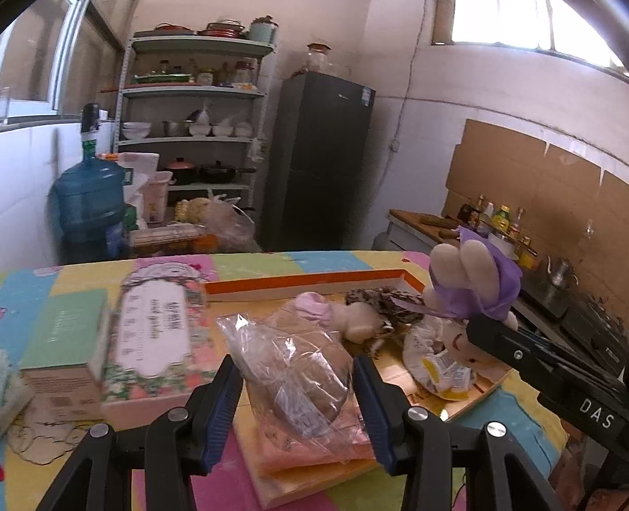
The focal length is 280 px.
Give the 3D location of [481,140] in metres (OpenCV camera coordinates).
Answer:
(0.961, -0.694, 1.290)

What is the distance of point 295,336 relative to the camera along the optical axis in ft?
0.347

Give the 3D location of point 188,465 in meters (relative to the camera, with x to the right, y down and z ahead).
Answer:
(-0.033, 0.055, 0.052)

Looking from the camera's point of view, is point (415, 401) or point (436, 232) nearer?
point (415, 401)

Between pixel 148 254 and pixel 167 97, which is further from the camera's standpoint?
pixel 167 97

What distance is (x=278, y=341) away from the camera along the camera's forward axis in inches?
3.91

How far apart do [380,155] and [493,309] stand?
83.91 inches

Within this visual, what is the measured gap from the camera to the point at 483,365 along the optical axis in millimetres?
146

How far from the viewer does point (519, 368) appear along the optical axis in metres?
0.107

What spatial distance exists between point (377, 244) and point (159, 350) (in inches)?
62.28

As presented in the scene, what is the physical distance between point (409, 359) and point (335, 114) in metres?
1.820

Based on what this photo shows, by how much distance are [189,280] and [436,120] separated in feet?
6.149

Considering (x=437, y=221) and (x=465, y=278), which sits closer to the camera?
(x=465, y=278)

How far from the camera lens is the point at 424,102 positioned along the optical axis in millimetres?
1615

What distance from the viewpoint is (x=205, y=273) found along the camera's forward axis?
36.3 cm

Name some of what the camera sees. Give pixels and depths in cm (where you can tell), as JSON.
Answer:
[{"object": "orange-rimmed tray", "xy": [302, 281], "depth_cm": 33.8}, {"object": "pink-capped plush", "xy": [346, 315], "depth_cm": 26.8}, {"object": "floral box", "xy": [152, 335], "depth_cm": 16.5}, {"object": "water jug", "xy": [88, 204]}, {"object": "dark fridge", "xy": [322, 163], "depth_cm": 187.4}, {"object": "wrapped packet", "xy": [442, 370], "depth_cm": 22.7}]

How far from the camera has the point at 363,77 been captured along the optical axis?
2105 mm

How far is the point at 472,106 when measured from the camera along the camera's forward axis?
4.306 ft
